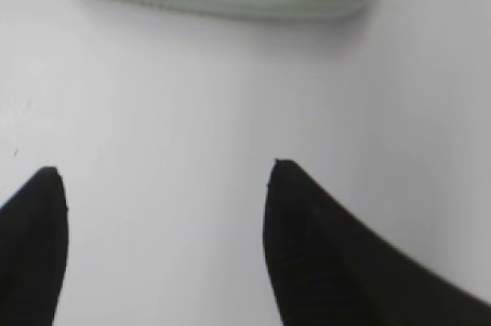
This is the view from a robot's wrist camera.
Operator: Robot, is the basket near [204, 1] under 31 cm from your finger tips?
Robot: yes
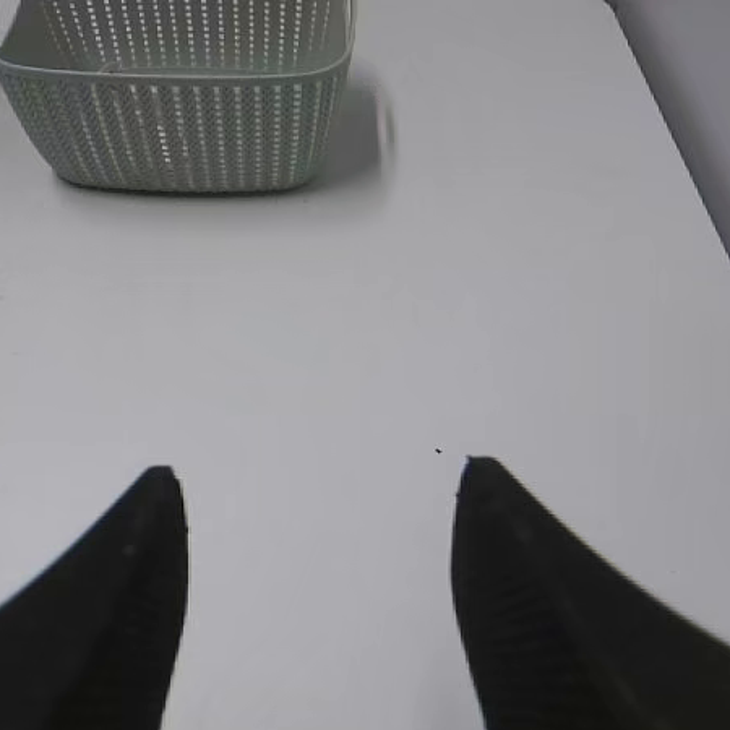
Operator: Robot, is the sage-green basket near [177, 90] under 60 cm from your finger tips?
Robot: yes
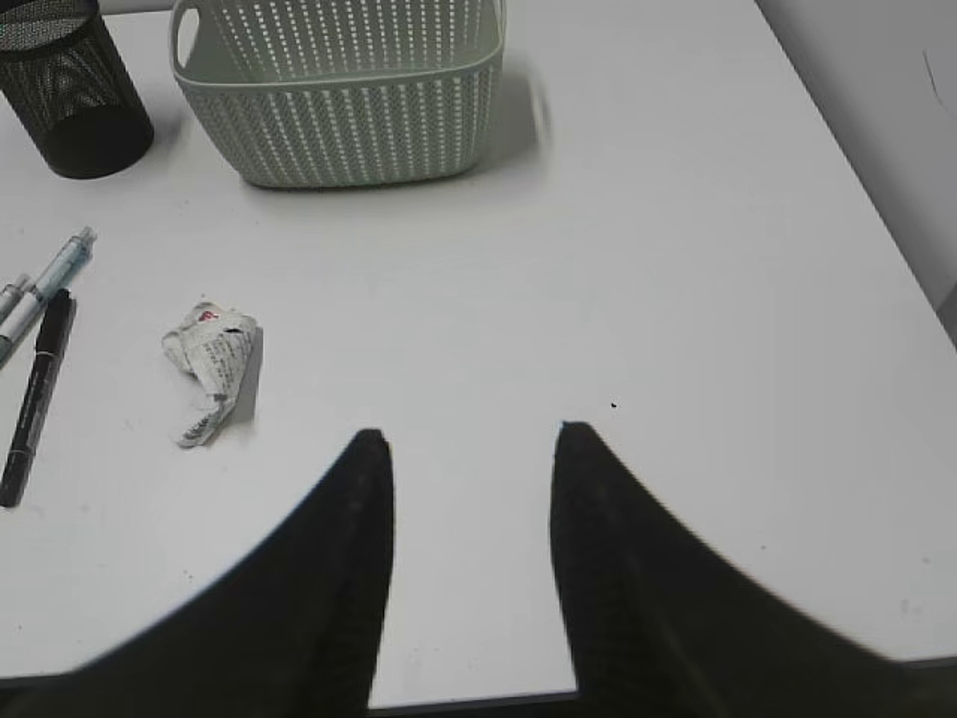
Operator: Robot, is the basket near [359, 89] under 16 cm from your finger tips?
Robot: no
